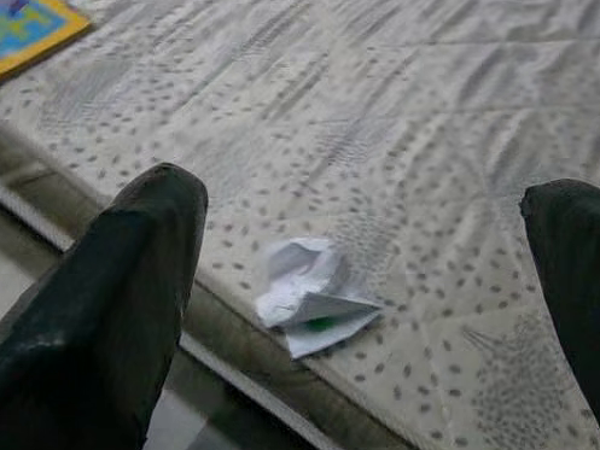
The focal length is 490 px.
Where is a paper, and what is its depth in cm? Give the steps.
Position in the image: (313, 298)
Opposite edges: (272, 246), (339, 340)
Size in the image = √((339 − 272)² + (340 − 246)²) = 115 px
Real size ≈ 8.8 cm
Depth = focal length × real size / size in the image = 490 × 8.8 / 115 = 37.5 cm
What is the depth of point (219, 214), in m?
0.43
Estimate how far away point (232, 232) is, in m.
0.42
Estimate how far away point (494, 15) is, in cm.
60.0
